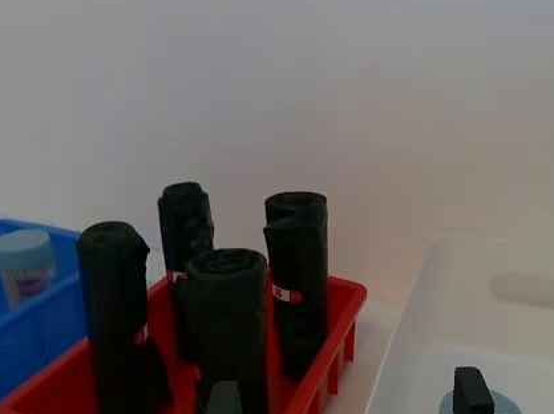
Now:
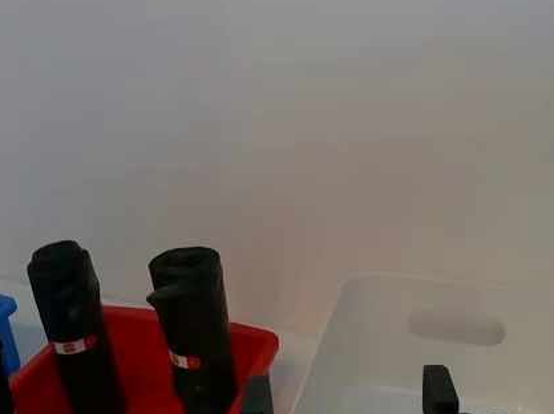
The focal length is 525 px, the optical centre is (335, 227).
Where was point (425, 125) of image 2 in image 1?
[516, 98]
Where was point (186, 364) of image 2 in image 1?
[288, 297]
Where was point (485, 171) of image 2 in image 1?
out of view
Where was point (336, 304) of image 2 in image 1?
[426, 256]
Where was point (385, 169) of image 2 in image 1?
[474, 140]
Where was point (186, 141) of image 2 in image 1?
[289, 111]
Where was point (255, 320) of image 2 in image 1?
hidden
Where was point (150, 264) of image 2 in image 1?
[266, 201]
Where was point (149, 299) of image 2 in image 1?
[264, 231]
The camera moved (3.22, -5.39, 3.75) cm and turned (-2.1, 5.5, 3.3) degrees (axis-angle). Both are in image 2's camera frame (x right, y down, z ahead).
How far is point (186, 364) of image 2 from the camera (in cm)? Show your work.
Same point in image 1: (288, 297)
Lens distortion: small
Without the rotation = (288, 297) rotated by (2.1, -5.5, -3.3) degrees = (241, 282)
Shift in y = 282 - 364 = -82 px
Pixels from centre = 282 - 227 = 55 px
Depth = (focal length * move down - pixels from centre * move ahead) / shift = (525 * (-5.39) - 55 * 3.75) / (-82) = (-2829.75 - 206.25) / (-82) = -3036 / (-82) = 37.0 cm
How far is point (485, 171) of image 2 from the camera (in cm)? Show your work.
Same point in image 1: out of view, so can't triangulate
Depth by eye ~ 42.6 cm
